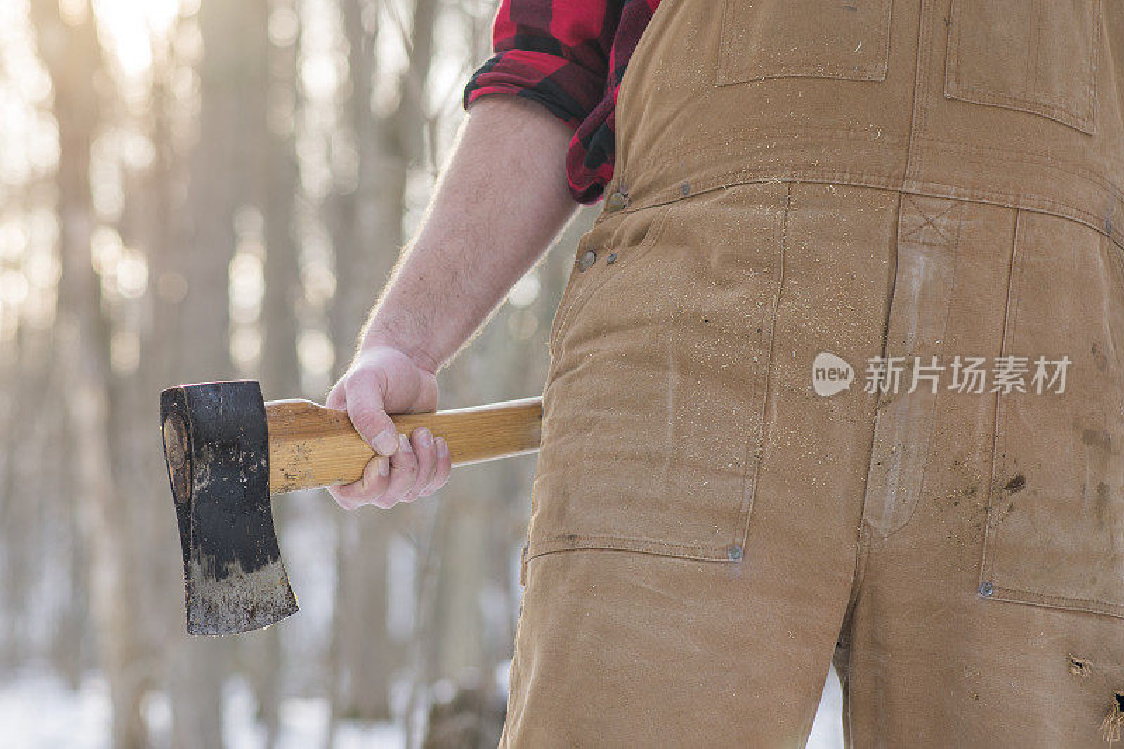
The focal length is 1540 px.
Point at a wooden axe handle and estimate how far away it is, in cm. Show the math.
Position in the image: (347, 454)
Opposite edges: (271, 448), (541, 420)
Apparent span = √((541 - 271)² + (448 - 420)²) = 271 px
Real span ≈ 20.4 cm
Depth = focal length × real span / apparent span = 1540 × 20.4 / 271 = 115.9 cm
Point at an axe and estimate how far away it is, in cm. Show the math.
Position in the image: (276, 463)
Opposite edges: (180, 524), (537, 398)
Apparent span = √((537 - 180)² + (524 - 398)²) = 379 px
Real span ≈ 27.4 cm
Depth = focal length × real span / apparent span = 1540 × 27.4 / 379 = 111.3 cm
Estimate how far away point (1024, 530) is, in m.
1.004
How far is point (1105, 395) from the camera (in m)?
1.039
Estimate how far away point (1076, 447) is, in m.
1.022
